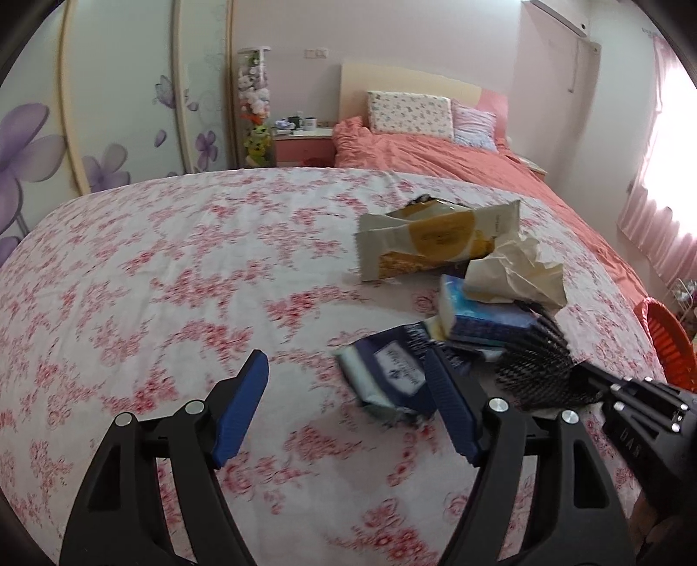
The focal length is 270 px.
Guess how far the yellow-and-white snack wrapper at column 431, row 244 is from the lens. Roughly 20.1cm.
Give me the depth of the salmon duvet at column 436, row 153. Estimated at 149.6cm.
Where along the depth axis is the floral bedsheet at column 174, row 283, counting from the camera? 20.1cm or so.
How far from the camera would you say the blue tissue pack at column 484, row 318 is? I'd say 14.5cm.
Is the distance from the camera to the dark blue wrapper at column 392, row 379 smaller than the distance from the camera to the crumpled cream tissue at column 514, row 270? yes
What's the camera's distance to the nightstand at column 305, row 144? Somewhere near 173.0cm.
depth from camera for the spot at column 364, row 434 Approximately 13.0cm.
